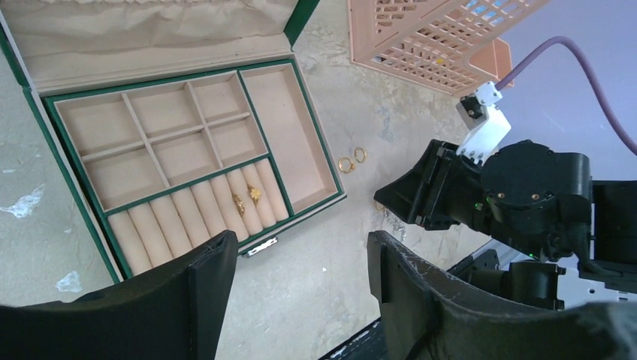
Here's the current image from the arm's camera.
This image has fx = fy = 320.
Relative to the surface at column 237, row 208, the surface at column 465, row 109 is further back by 5 cm.
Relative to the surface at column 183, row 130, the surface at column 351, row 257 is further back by 16 cm.
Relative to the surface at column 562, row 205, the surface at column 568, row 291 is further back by 20 cm.
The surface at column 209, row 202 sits 28 cm from the camera.
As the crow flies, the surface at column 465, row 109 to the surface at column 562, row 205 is 14 cm.
